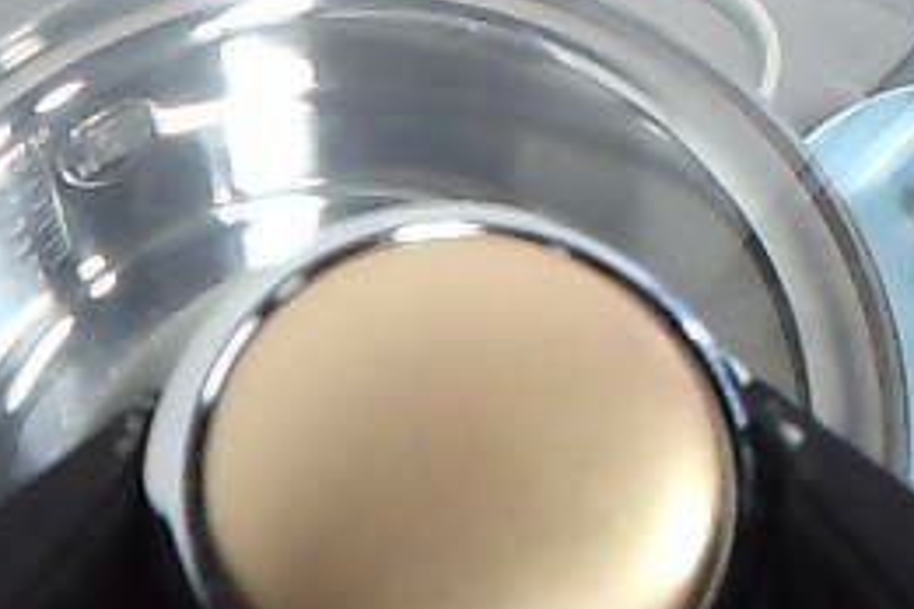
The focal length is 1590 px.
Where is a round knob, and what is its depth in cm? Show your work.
Position in the image: (467, 467)
Edge pixels: (204, 521), (733, 460)
Span in pixels = sqrt((733 - 204)^2 + (521 - 460)^2) = 533 px
Physical span ≈ 3.5 cm
Depth = focal length * physical span / span in pixels = 1590 * 3.5 / 533 = 10.4 cm
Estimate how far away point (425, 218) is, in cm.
11.7
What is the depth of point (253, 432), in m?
0.106
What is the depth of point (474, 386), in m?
0.108
